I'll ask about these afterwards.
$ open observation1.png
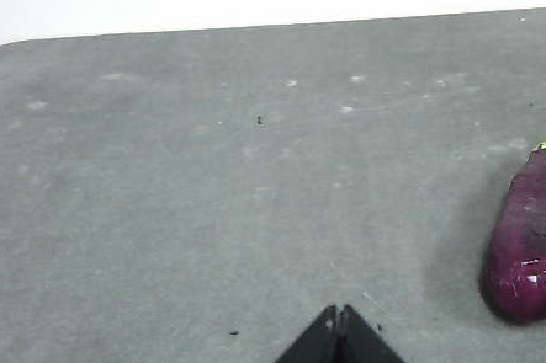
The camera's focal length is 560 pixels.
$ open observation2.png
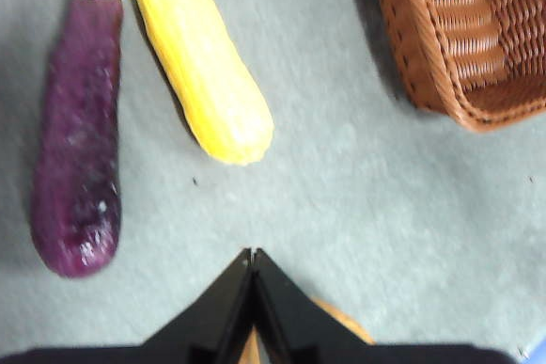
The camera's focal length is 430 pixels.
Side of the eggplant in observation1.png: right.
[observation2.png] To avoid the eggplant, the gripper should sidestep right.
